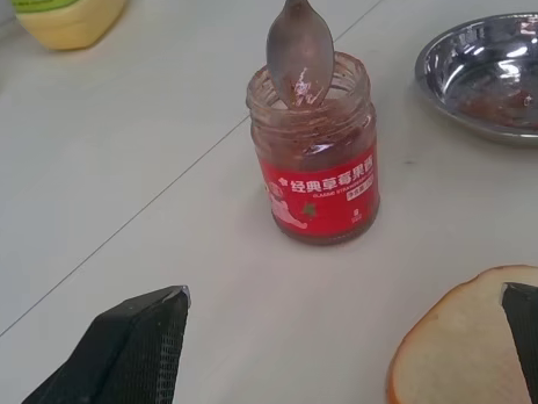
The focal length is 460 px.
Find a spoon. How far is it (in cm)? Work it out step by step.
Pixel: (299, 38)
Endpoints: (267, 42), (333, 42)
Size in the image = 333 - 267 = 66 px
Actual size: about 2.7 cm
Depth = focal length * actual size / size in the image = 460 * 2.7 / 66 = 18.8 cm
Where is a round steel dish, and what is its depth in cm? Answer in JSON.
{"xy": [533, 77], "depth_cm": 30.7}
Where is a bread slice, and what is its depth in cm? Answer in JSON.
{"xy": [459, 398], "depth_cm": 17.8}
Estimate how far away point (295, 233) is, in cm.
24.1
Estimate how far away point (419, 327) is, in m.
0.195
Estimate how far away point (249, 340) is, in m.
0.217
